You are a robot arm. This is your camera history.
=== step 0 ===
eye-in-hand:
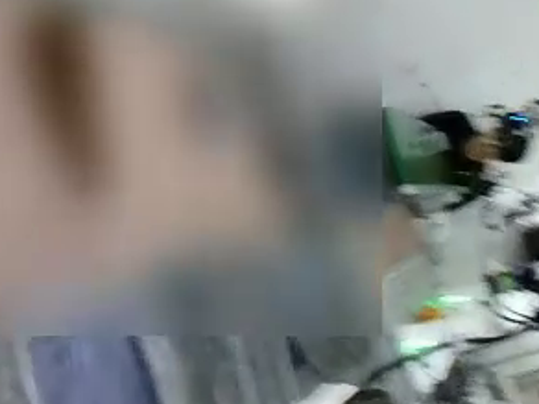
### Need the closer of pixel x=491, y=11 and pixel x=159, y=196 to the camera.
pixel x=159, y=196

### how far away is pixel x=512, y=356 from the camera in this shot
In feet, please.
8.9 ft

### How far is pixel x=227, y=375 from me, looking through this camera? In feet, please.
2.1 ft

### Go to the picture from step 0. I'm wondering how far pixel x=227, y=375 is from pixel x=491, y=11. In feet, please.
12.7 ft

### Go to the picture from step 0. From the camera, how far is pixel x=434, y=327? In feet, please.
6.9 ft

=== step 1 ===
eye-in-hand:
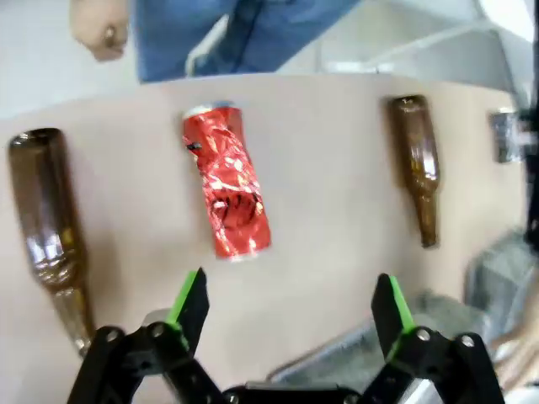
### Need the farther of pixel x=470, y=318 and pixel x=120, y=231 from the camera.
pixel x=470, y=318

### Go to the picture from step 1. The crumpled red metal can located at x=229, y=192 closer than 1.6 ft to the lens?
yes

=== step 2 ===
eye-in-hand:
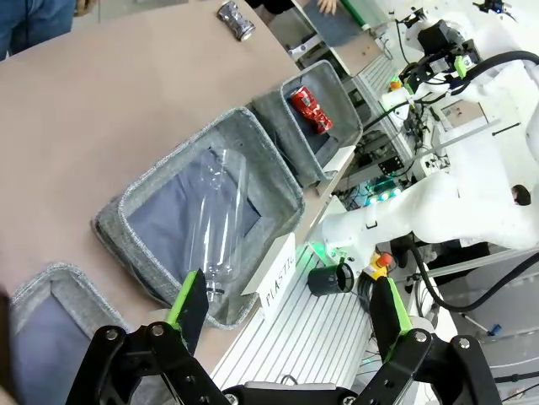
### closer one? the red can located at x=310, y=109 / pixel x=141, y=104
pixel x=141, y=104

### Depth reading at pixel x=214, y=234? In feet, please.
1.6 ft

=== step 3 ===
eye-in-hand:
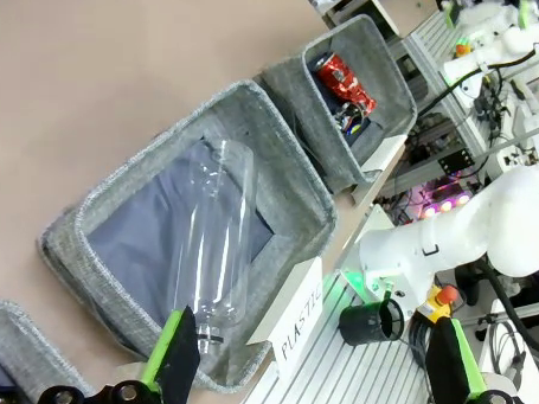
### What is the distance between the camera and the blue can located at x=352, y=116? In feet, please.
2.5 ft

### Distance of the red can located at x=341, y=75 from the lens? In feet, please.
2.4 ft

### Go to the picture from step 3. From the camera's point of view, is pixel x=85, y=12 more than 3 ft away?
no

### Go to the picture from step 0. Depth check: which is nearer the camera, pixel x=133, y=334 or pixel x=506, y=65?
pixel x=133, y=334

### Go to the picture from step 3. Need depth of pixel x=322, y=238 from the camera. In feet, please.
1.7 ft

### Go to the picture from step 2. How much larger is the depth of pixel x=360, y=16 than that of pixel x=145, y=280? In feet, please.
3.6 ft

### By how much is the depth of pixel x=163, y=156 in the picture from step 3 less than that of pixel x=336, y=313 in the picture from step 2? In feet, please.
1.2 ft

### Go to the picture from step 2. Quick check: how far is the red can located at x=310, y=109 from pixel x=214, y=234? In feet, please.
1.4 ft

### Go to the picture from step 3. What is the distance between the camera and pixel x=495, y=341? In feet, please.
3.4 ft

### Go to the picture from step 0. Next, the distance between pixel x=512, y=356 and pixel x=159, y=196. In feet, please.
7.6 ft

